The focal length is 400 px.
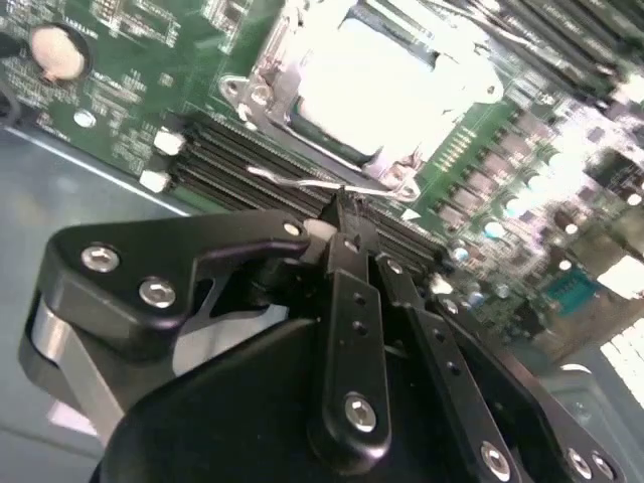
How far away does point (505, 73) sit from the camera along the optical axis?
0.16 m

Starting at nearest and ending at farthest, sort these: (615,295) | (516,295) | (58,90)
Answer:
(58,90) → (615,295) → (516,295)

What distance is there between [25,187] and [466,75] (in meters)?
0.18

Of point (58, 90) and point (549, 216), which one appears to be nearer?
point (58, 90)

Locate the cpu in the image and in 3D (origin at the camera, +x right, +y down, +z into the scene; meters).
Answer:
(393, 79), at (0.029, -0.064, 0.159)

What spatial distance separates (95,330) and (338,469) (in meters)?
0.05

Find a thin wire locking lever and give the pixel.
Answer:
[292, 183]

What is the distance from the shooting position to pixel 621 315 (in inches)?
7.56

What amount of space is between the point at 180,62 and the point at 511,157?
0.493 feet

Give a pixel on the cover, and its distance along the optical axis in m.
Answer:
(264,75), 0.162 m

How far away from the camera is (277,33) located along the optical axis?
0.15 meters

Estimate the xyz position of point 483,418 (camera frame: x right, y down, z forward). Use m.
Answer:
(0.030, 0.033, 0.073)

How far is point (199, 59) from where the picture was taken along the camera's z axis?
164 millimetres

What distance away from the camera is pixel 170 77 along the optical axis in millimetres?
168

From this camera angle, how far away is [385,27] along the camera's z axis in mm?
152

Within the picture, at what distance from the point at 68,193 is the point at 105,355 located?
0.13m

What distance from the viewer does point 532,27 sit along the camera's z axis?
15.2 centimetres

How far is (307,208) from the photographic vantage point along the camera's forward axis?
0.20 m

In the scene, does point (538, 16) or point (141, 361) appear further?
point (538, 16)

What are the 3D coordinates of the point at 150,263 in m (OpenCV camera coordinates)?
(-0.032, 0.004, 0.075)
